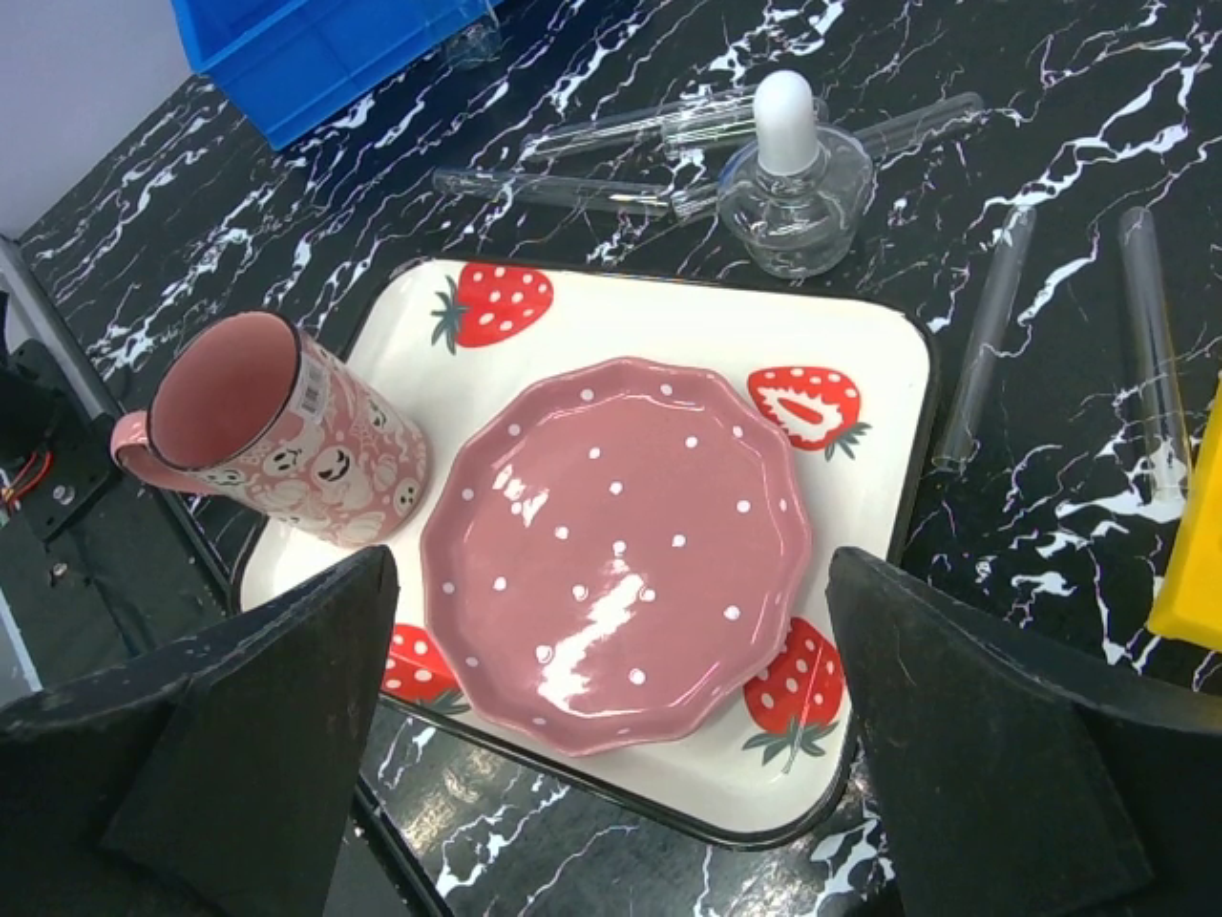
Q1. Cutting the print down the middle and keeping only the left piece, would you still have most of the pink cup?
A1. yes

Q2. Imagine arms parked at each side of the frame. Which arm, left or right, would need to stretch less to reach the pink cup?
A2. left

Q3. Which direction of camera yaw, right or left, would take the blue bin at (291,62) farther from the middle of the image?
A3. right

